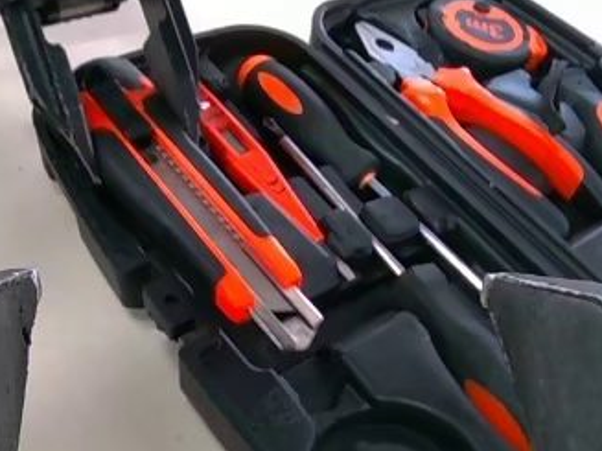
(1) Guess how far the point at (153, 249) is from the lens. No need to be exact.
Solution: 25 centimetres
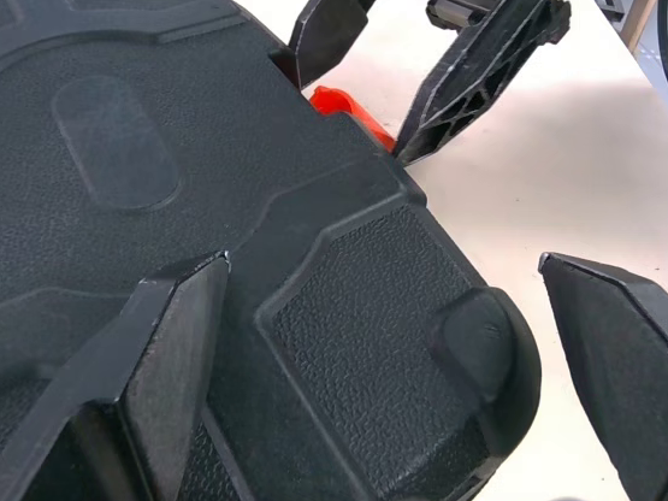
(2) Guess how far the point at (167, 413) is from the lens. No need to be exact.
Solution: 7 centimetres
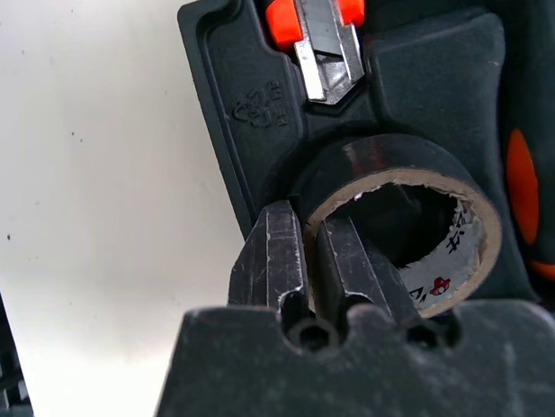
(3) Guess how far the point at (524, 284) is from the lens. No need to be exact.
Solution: 11 centimetres
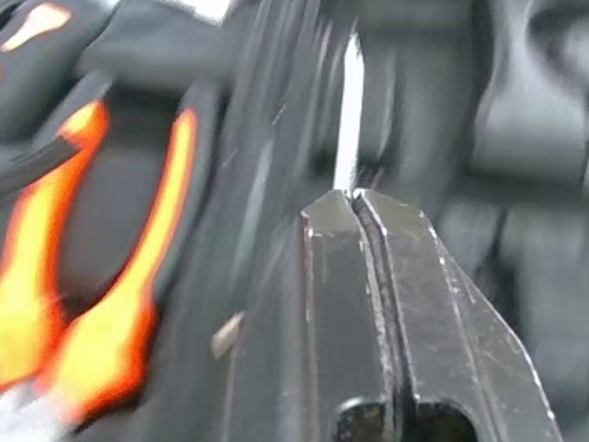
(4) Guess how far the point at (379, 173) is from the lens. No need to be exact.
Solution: 19 centimetres
